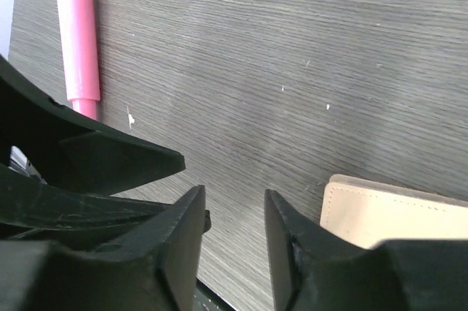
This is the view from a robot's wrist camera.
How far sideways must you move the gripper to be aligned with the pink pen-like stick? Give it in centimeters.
Left: 16.0 cm.
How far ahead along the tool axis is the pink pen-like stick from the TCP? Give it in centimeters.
18.9 cm.
